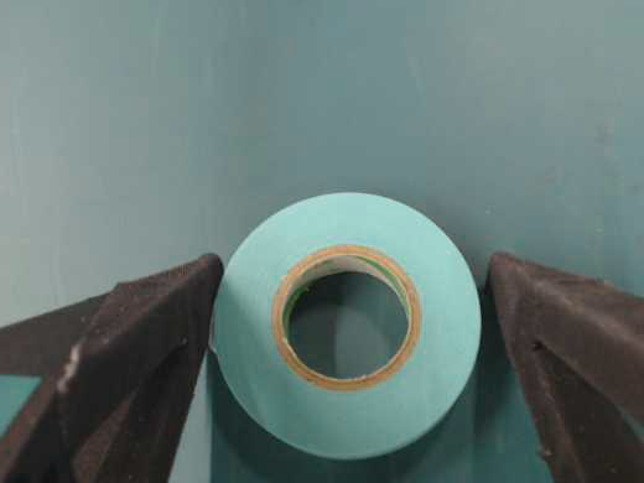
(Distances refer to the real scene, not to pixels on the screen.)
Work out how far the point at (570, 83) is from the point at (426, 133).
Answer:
3.6 centimetres
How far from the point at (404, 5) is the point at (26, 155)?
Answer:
9.7 centimetres
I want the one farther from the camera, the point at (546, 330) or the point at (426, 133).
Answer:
The point at (426, 133)
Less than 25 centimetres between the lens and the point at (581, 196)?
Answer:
Yes
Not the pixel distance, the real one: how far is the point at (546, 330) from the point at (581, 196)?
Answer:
6.0 centimetres
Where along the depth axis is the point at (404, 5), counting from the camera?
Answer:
19.5 centimetres
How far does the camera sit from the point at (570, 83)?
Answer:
18.5 centimetres
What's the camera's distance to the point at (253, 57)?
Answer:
19.4 centimetres
